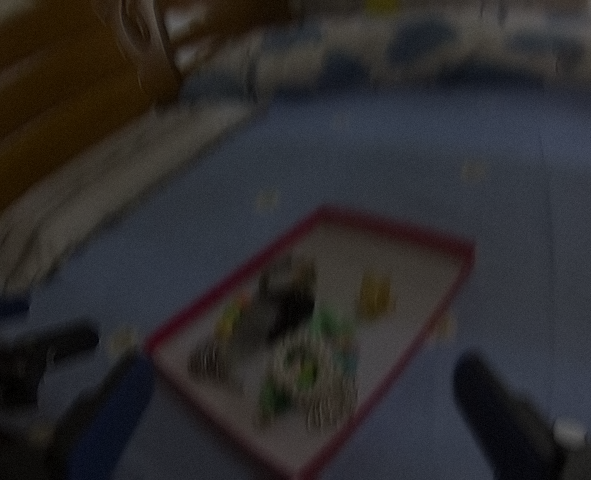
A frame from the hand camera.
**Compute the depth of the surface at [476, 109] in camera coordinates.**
71.3cm

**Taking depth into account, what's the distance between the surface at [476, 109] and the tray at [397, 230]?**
47.6cm

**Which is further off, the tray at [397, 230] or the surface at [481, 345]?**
the tray at [397, 230]

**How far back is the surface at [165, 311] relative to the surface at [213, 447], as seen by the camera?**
15.5cm

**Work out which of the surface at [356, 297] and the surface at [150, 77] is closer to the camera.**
the surface at [356, 297]

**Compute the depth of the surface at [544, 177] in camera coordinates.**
46.3cm

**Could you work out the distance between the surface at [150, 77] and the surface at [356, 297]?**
108.3cm

